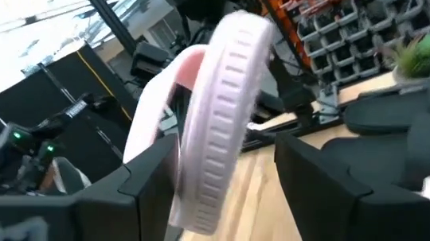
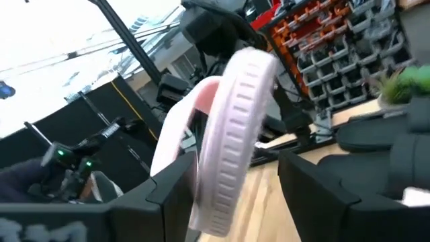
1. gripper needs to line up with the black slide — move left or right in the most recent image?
right
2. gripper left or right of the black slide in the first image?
left
